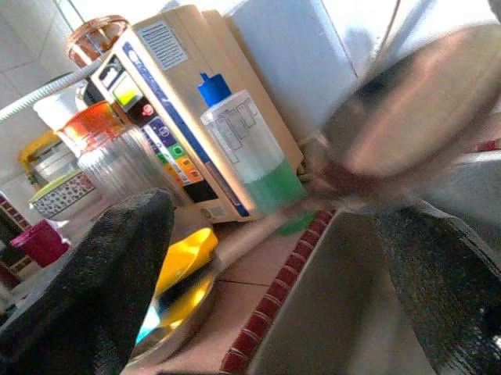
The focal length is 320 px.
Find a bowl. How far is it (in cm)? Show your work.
Location: (70, 194)
Endpoints: (39, 212), (91, 183)
Apparent size = √((91 − 39)² + (212 − 183)²) = 60 px
Actual size ≈ 8.3 cm
Depth = focal length × actual size / apparent size = 320 × 8.3 / 60 = 44.3 cm
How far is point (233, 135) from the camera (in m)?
0.335
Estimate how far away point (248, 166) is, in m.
0.348
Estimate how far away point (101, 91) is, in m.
0.442
